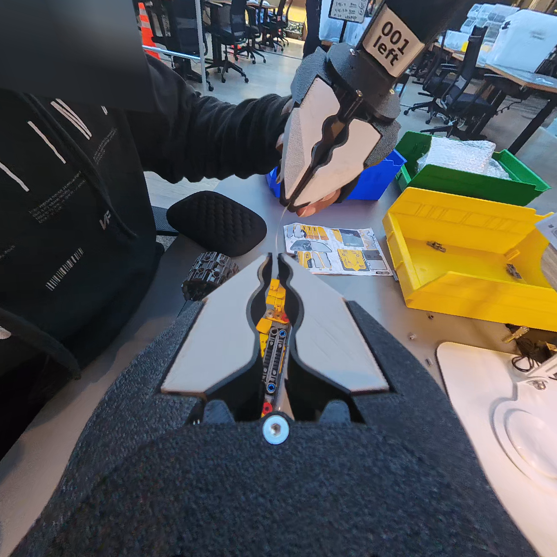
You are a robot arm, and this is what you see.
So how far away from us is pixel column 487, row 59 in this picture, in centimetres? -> About 280.7 cm.
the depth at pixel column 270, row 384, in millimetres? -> 186 mm, roughly.
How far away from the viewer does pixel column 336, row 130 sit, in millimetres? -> About 189 mm from the camera.
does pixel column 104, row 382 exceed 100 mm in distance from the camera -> yes
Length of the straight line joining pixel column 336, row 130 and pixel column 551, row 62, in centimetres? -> 600.3 cm
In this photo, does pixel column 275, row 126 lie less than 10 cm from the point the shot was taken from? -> no
